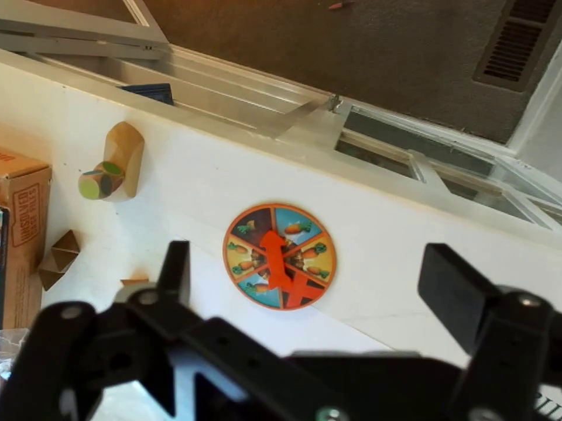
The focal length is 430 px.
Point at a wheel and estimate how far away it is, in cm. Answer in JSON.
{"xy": [315, 257], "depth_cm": 35.1}
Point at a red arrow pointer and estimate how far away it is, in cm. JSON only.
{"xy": [276, 262], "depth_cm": 35.7}
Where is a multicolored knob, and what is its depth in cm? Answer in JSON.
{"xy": [102, 180], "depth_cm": 32.4}
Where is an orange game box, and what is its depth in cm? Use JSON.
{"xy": [26, 204], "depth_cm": 38.4}
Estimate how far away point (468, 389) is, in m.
0.075
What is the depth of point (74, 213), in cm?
41.3
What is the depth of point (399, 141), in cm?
99.3
